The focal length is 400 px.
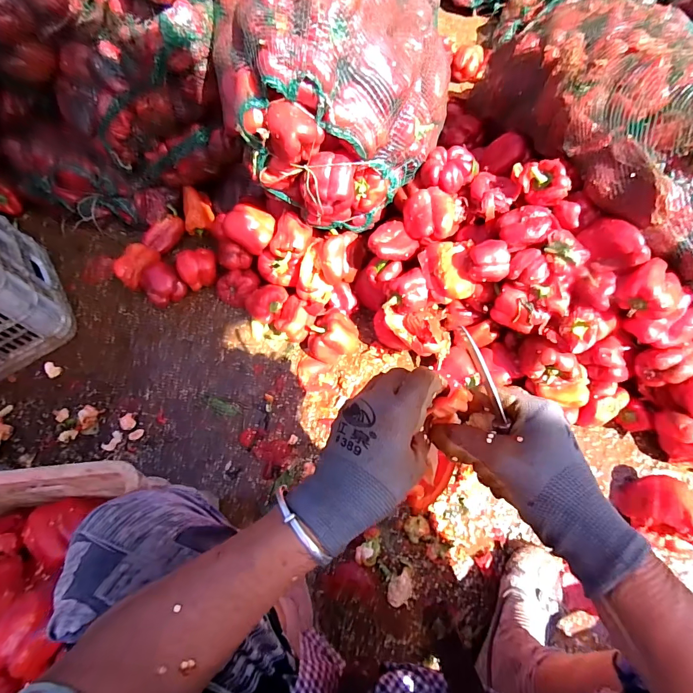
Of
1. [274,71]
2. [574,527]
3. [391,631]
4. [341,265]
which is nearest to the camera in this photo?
[574,527]

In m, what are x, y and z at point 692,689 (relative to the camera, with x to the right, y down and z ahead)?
(0.180, 0.178, 0.206)

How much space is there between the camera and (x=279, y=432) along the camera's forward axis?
78.3 centimetres

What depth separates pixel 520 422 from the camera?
0.935 feet

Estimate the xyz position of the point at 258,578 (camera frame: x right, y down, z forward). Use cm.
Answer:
(-5.7, 15.0, 25.6)

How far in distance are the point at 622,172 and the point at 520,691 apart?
0.709 meters

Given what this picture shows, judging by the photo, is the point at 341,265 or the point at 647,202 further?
the point at 341,265

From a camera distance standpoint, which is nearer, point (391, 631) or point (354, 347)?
point (391, 631)

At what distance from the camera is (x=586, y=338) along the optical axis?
2.052 ft

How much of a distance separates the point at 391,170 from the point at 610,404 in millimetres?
562

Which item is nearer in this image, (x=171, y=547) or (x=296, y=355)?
(x=171, y=547)

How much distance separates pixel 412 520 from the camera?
68.1 centimetres

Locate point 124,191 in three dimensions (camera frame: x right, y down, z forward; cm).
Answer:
(-54.6, -38.2, 97.4)

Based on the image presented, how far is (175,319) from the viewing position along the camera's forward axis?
92.2 centimetres

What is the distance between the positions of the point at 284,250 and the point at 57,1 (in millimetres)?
577

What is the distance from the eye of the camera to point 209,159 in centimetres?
90.3

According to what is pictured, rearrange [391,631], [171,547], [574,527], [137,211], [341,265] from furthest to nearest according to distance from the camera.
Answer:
[137,211], [341,265], [391,631], [171,547], [574,527]

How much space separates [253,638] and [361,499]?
17.3cm

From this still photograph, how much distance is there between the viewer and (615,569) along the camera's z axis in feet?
0.752

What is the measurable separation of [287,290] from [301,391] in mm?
225

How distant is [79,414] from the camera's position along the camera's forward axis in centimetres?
81.1

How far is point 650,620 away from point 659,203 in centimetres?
56.5

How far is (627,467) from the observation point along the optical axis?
0.702 meters
